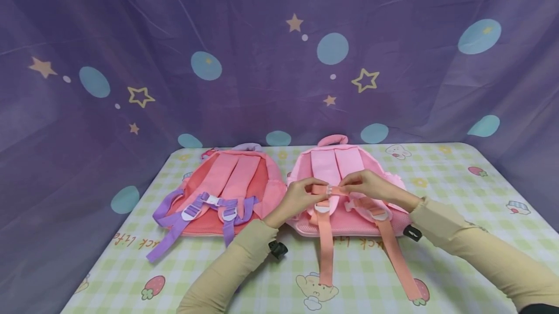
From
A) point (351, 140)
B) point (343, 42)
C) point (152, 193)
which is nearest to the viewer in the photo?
point (343, 42)

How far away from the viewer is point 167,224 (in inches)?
18.50

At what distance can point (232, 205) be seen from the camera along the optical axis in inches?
19.91

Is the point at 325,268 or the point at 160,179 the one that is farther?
the point at 160,179

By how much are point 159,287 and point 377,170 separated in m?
0.567

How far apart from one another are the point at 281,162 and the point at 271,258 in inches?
12.06

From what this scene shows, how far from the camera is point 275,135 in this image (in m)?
0.692

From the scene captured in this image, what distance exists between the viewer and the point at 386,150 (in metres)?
0.667

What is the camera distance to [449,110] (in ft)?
1.852

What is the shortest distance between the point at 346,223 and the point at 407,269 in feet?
0.467

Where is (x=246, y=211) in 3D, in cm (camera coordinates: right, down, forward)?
(-8.8, 14.0, 47.8)

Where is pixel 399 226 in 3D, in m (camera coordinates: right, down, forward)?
(0.233, 0.157, 0.424)

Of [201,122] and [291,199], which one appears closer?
[291,199]

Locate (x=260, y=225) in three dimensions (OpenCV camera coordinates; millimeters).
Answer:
(-45, 136, 374)

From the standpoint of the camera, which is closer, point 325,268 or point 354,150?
point 325,268

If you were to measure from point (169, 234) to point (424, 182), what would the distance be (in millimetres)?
645

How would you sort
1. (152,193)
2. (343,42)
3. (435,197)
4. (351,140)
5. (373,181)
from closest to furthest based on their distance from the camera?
1. (373,181)
2. (343,42)
3. (435,197)
4. (152,193)
5. (351,140)

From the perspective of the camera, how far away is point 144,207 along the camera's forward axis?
0.564 m

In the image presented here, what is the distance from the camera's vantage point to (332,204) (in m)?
0.439

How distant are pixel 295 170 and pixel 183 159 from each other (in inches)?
15.68

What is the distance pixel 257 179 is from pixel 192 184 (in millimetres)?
172

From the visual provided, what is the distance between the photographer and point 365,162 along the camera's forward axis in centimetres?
56.4

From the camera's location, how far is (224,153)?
2.125 ft
